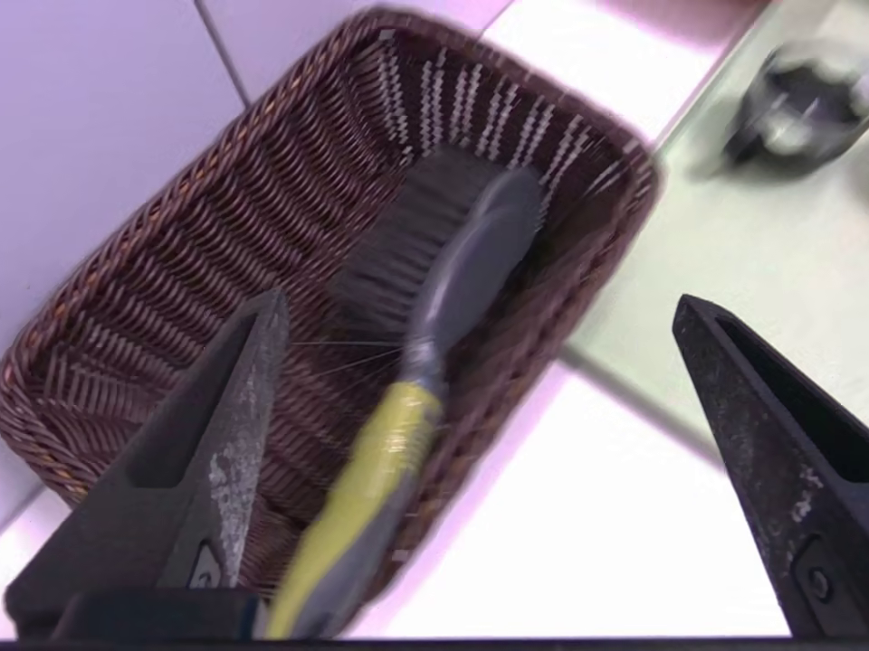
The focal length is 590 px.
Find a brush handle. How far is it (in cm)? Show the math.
Pixel: (348, 536)
Edge pixels: (326, 502), (393, 536)
Size in the image = sqrt((393 - 326)^2 + (536 - 502)^2) = 75 px
Physical size: about 3.0 cm
Distance from the camera = focal length * physical size / size in the image = 590 * 3.0 / 75 = 23.6 cm
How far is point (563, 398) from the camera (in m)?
0.35
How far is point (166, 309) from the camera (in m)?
0.31
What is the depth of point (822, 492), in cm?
7.9
